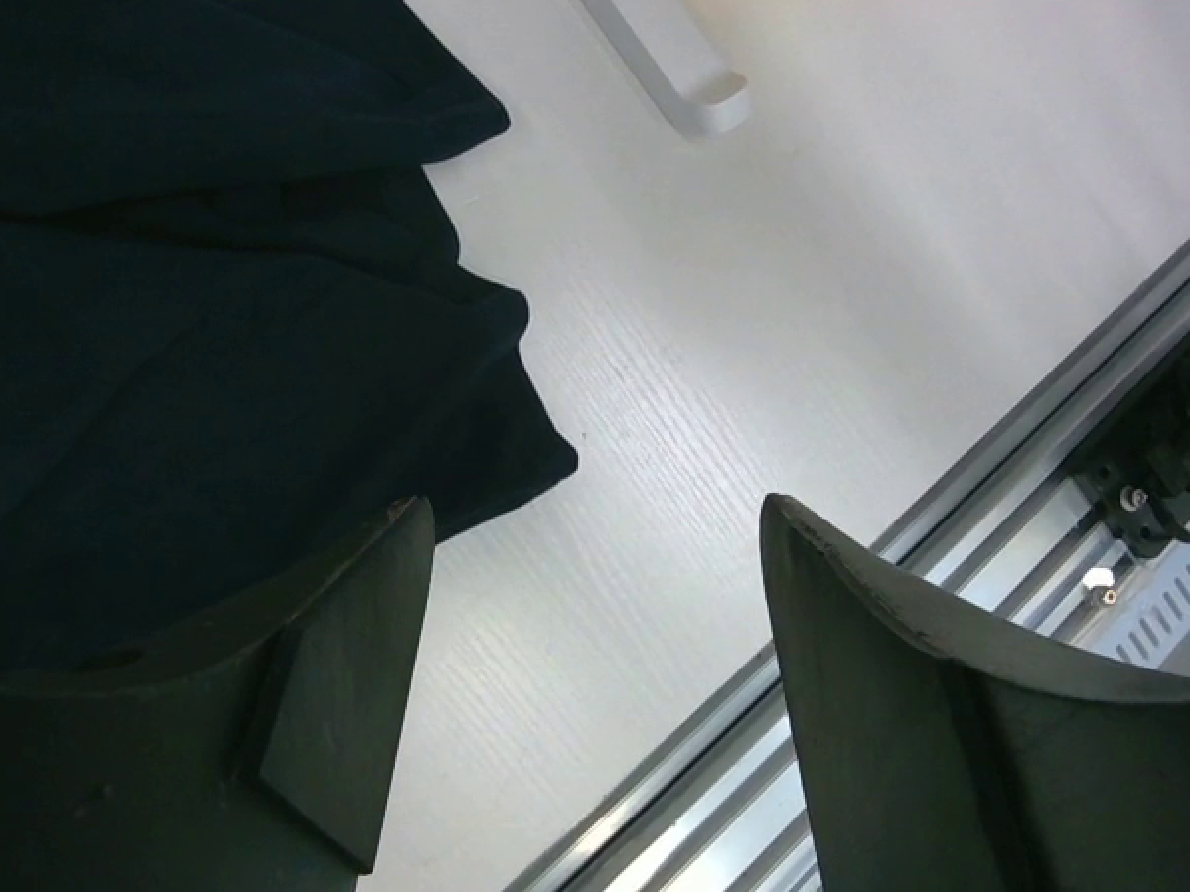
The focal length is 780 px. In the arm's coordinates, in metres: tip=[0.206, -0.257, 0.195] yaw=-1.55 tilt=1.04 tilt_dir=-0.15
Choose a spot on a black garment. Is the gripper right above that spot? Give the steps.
Black garment: pixel (223, 340)
Spot straight below the gripper: (481, 522)
Error right in the image ≈ -0.094 m
Error up in the image ≈ 0.061 m
Image right, in the arm's axes = (cos(yaw), sin(yaw)) = (cos(-1.55), sin(-1.55)) = (0.021, -1.000)
Image up, in the arm's axes = (-sin(yaw), cos(yaw)) = (1.000, 0.021)
Move = error right · image right + error up · image up = -0.094 · (0.021, -1.000) + 0.061 · (1.000, 0.021) = (0.059, 0.095) m
Goal = tip + move = (0.206, -0.257) + (0.059, 0.095) = (0.265, -0.162) m
Length of the move = √(0.059² + 0.095²) = 0.112 m
Lined up (within 0.02 m)? 0.112 ≥ 0.02, so no
